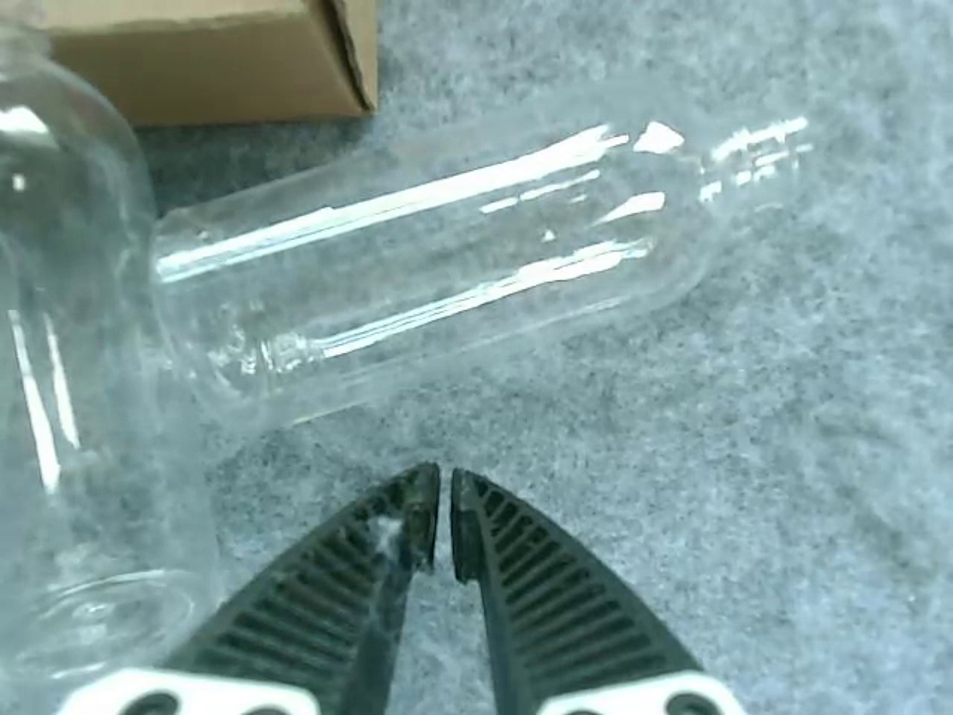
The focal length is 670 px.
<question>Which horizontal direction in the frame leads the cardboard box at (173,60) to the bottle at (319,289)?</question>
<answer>Right</answer>
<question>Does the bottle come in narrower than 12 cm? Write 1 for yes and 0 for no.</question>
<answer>1</answer>
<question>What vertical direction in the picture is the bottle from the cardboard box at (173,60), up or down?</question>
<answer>Down</answer>
